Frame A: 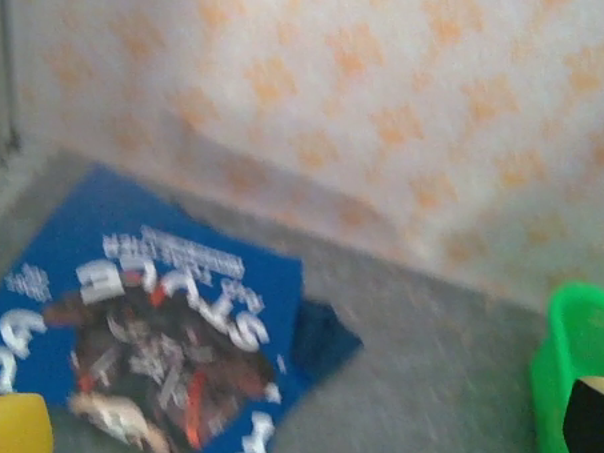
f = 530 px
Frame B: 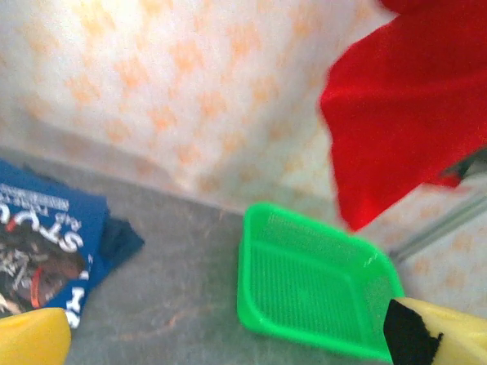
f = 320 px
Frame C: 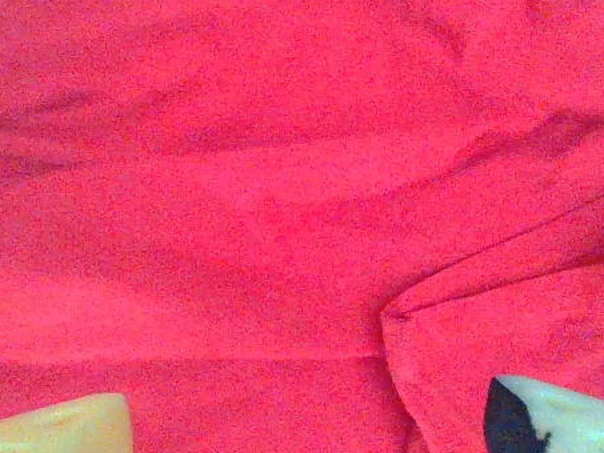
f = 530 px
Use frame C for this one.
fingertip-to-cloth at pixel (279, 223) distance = 119 mm
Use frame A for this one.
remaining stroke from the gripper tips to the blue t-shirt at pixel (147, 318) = 261 mm
